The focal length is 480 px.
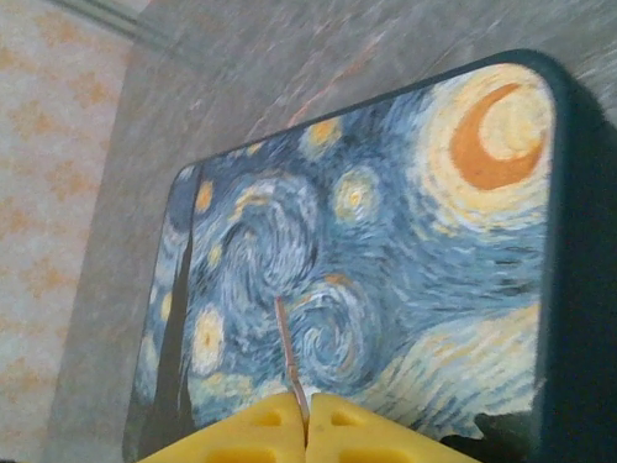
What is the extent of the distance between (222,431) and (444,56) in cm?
18.3

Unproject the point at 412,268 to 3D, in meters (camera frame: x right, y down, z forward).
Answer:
(0.021, 0.007, 0.097)

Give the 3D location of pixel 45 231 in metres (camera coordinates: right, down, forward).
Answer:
(-0.375, 0.000, 0.684)

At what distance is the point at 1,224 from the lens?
65.3 cm

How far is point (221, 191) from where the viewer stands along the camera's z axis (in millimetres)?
172

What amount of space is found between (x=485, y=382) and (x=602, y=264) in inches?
1.20

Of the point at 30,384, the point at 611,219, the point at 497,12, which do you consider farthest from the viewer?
the point at 30,384

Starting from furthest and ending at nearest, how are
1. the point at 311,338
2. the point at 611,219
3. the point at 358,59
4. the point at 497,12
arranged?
the point at 358,59
the point at 497,12
the point at 311,338
the point at 611,219

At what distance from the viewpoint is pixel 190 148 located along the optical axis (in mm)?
417

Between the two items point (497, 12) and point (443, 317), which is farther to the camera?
point (497, 12)

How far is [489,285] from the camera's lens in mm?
83

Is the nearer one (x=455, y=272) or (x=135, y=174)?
(x=455, y=272)

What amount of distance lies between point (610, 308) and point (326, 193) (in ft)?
0.22

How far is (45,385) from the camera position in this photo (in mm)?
675

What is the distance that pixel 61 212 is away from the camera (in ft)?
2.29

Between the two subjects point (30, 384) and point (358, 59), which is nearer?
point (358, 59)

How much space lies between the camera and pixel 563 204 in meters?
0.08

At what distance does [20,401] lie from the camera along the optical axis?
25.86 inches

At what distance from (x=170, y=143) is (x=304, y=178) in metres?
0.36

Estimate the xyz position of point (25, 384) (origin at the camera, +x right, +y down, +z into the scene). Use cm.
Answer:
(-39.2, 21.2, 66.1)

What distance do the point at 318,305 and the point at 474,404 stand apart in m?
0.05

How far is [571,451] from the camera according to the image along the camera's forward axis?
75 mm

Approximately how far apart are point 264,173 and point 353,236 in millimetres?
49
